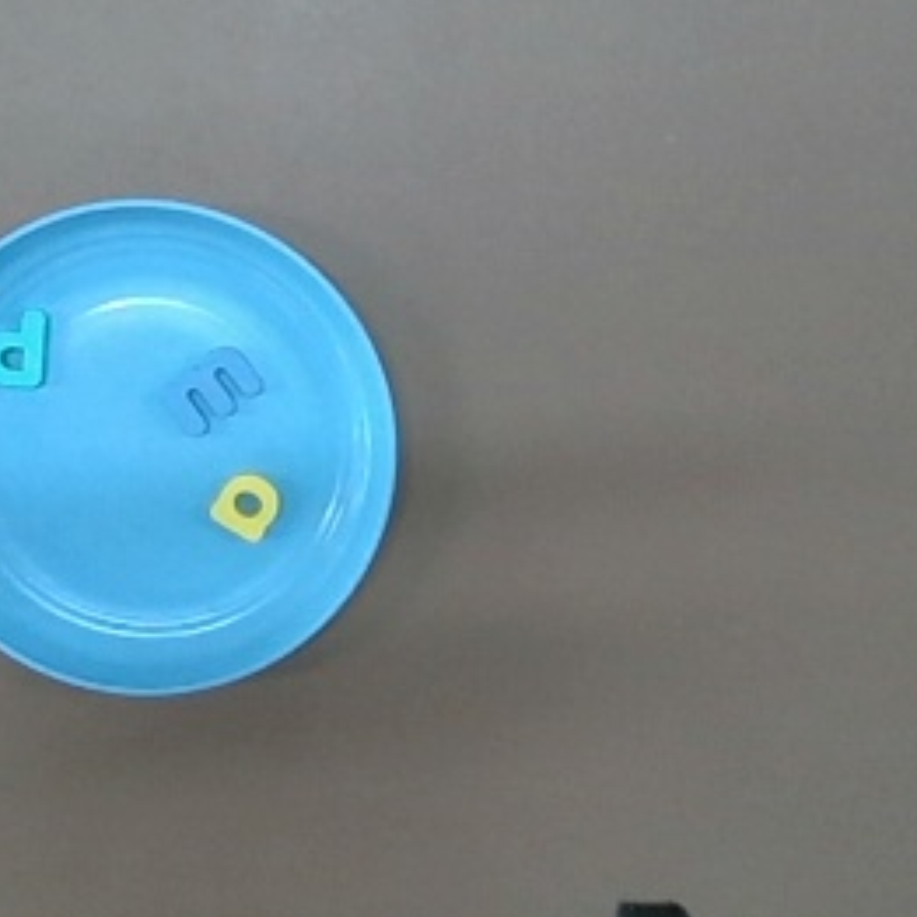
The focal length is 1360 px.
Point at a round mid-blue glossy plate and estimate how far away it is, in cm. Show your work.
Position in the image: (141, 414)
Endpoints: (143, 201), (143, 694)
Apparent size = 694 - 201 = 493 px
Physical size ≈ 19.7 cm
Depth = focal length · physical size / apparent size = 1360 · 19.7 / 493 = 54.3 cm
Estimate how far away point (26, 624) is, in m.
0.551
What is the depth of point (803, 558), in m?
0.566
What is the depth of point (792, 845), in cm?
58.6
